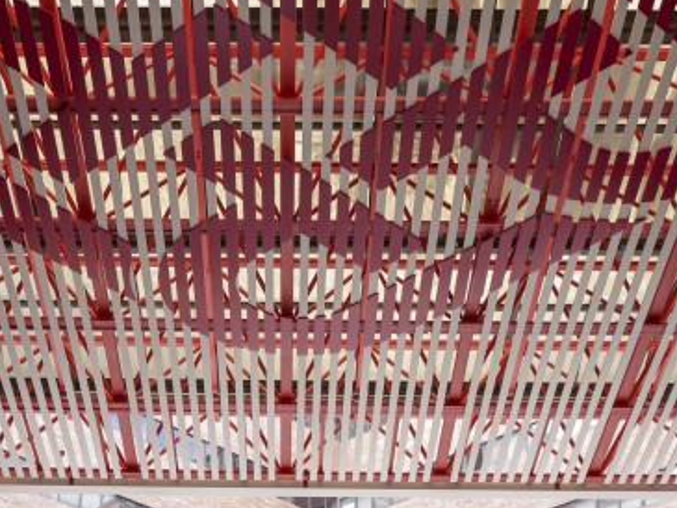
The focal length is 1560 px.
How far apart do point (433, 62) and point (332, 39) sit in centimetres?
70

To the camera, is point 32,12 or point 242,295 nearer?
point 32,12

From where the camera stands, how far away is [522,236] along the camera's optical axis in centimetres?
1241

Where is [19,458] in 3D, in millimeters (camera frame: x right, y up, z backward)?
(-3347, -2155, -16138)

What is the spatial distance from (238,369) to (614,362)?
11.4ft

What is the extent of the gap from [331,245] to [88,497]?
76.3 ft

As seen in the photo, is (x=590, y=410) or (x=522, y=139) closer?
(x=522, y=139)

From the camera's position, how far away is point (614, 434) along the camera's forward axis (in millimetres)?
15833

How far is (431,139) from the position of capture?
11036 millimetres

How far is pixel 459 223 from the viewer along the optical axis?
12239mm

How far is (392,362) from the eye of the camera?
14.7 meters

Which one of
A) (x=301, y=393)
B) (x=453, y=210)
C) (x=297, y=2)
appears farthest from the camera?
(x=301, y=393)

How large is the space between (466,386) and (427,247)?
2873 millimetres

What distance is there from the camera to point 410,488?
16720 millimetres

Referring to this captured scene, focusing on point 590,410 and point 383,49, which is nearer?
point 383,49

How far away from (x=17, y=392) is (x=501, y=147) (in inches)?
234

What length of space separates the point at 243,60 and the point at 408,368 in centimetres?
511

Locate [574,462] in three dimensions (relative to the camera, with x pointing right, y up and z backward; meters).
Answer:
(2.42, -2.16, -16.42)

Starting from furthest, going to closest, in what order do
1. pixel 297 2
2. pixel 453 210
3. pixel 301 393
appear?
pixel 301 393
pixel 453 210
pixel 297 2

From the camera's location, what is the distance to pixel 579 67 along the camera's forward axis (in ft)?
34.2

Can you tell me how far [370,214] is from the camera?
12.0 metres

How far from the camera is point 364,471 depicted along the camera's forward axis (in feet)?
54.9

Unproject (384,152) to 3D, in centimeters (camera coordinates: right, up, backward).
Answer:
(32, 72, -1118)
